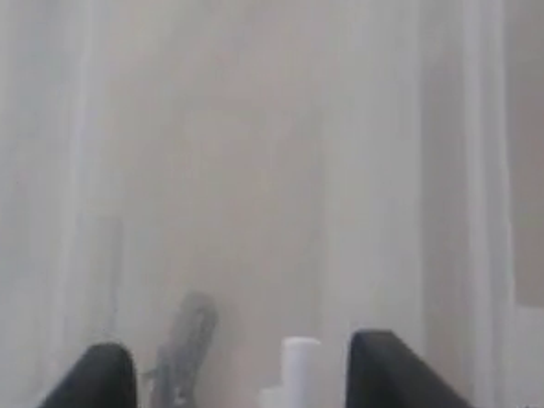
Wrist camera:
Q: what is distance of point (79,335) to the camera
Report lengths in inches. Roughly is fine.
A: 7 inches or so.
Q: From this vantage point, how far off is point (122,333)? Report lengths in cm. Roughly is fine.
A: The depth is 17 centimeters.
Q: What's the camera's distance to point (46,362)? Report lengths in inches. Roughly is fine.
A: It's roughly 7 inches from the lens.
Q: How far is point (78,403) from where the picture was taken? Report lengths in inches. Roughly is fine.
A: Close to 4 inches.
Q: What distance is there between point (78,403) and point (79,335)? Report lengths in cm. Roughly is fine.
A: I'd say 7 centimeters.
